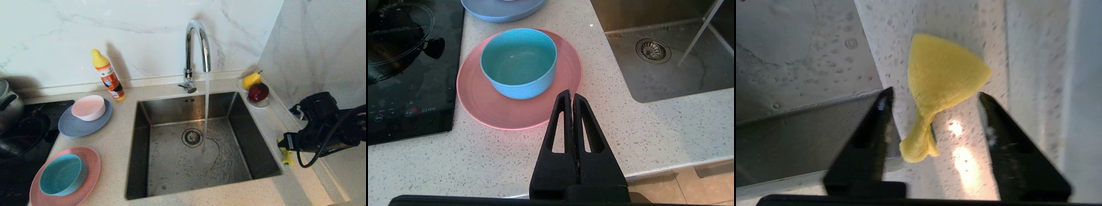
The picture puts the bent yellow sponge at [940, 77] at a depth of 122 mm.
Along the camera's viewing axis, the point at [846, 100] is 358 mm out.
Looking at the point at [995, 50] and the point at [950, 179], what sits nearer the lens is the point at [995, 50].
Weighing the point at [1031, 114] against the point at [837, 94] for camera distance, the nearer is the point at [1031, 114].
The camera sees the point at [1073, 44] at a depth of 93 mm.
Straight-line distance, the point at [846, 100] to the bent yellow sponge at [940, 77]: 282 mm.
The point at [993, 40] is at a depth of 133 mm.
